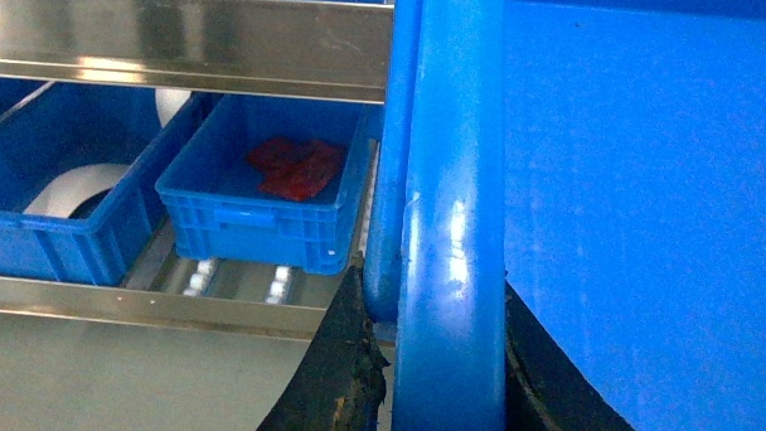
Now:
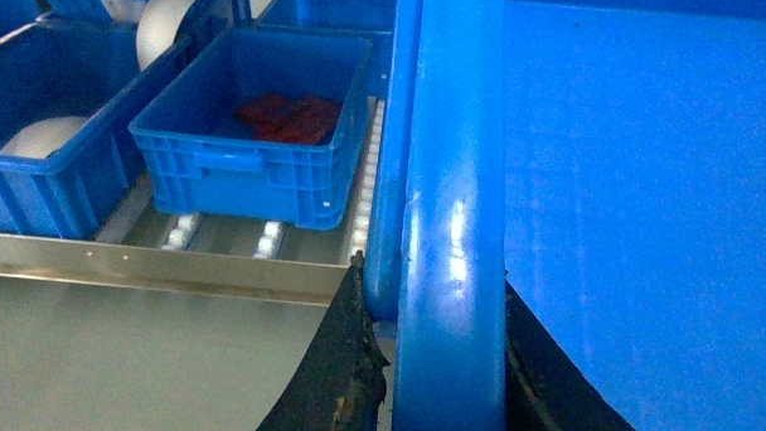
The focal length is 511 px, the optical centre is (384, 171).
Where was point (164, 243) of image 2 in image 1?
[186, 288]
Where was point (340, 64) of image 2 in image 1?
[343, 113]
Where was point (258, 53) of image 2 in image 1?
[267, 103]
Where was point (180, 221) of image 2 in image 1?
[200, 266]
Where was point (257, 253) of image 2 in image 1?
[270, 297]
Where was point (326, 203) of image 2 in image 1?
[331, 252]
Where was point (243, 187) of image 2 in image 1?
[257, 238]
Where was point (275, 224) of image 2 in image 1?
[285, 269]
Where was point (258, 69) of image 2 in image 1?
[267, 117]
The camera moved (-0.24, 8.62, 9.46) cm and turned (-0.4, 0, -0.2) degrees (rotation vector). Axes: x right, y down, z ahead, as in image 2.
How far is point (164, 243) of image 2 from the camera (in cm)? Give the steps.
In image 1: (186, 288)
Lens distortion: small
With the camera's turn undone = (186, 288) rotated by (0.4, 0, 0.2) degrees = (186, 284)
Shift in y = 284 - 243 = 41 px
Pixels from centre = 284 - 171 = 113 px
Depth = (focal length · move down - pixels from centre · move ahead) / shift = (511 · 8.62 - 113 · 9.46) / 41 = (4404.82 - 1068.98) / 41 = 3335.84 / 41 = 81.4 cm
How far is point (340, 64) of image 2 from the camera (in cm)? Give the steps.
In image 1: (343, 113)
Lens distortion: small
With the camera's turn undone = (343, 113) rotated by (0.4, 0, 0.2) degrees = (343, 109)
Shift in y = 109 - 64 = 45 px
Pixels from centre = 109 - 171 = -62 px
Depth = (focal length · move down - pixels from centre · move ahead) / shift = (511 · 8.62 - (-62) · 9.46) / 45 = (4404.82 - (-586.52)) / 45 = 4991.34 / 45 = 110.9 cm
